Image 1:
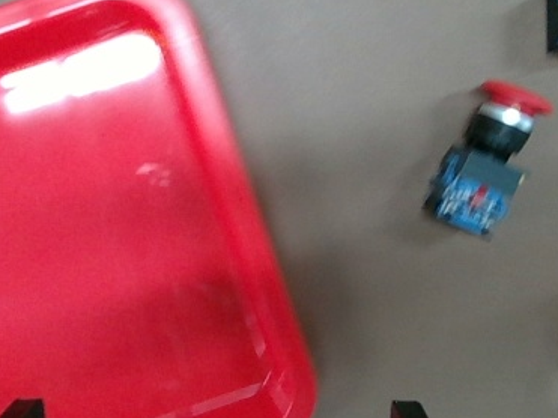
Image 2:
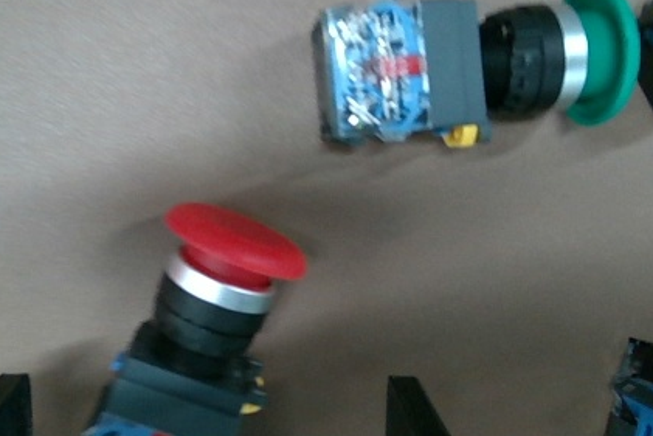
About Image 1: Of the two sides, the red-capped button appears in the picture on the right.
